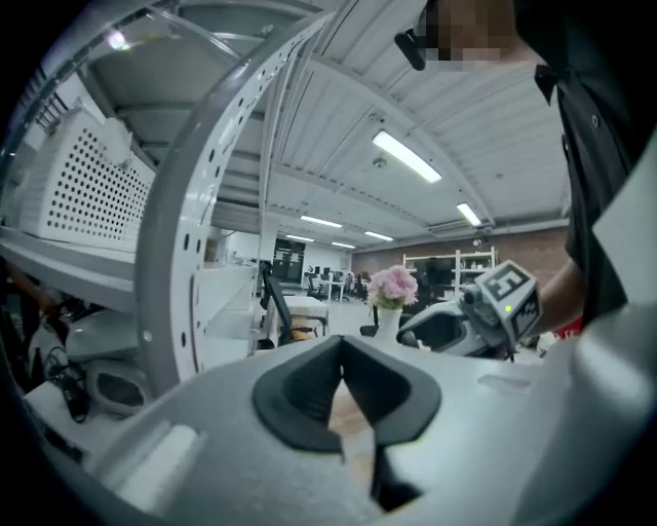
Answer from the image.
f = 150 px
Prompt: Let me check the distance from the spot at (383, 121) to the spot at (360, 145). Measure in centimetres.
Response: Roughly 51.4 cm.

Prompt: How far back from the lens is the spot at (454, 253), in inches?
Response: I'd estimate 154.7 in.

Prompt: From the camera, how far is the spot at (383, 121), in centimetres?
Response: It's about 147.2 cm away.

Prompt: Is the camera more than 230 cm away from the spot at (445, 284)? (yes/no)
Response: yes

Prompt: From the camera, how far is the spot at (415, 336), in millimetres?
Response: 216 mm from the camera.

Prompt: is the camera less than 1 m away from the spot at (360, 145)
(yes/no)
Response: no

